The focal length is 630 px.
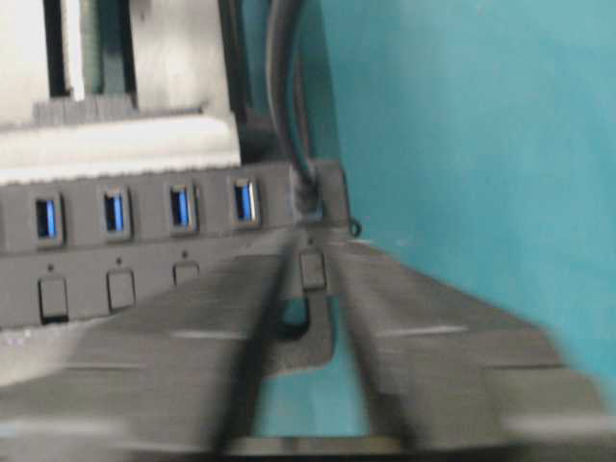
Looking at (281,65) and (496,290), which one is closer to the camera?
(281,65)

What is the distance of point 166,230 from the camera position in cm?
20.1

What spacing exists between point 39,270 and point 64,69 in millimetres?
87

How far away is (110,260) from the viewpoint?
0.20m

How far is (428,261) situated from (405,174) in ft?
0.13

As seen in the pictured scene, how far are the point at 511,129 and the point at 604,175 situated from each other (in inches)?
1.87

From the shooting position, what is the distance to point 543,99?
0.28m

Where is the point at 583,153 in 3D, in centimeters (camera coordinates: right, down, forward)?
(12.6, -3.9, 28.2)

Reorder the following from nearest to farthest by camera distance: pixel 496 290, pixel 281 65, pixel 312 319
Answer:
pixel 281 65 → pixel 312 319 → pixel 496 290

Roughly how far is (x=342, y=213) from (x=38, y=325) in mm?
103

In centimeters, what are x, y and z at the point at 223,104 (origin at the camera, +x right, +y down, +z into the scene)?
(-3.0, -5.1, 23.5)

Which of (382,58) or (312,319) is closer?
(312,319)

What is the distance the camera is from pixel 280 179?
20.8 cm

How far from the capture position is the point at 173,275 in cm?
20.0

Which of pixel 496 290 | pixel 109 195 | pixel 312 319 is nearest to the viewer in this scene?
pixel 109 195

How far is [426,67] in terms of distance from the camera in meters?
0.28

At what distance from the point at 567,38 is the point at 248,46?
0.15m

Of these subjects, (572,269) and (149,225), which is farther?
(572,269)

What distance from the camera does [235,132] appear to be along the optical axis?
208mm

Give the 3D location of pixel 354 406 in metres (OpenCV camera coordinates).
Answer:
(0.020, 0.068, 0.254)

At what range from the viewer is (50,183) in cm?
19.9

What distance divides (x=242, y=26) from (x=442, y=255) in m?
0.13

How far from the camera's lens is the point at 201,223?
0.20m
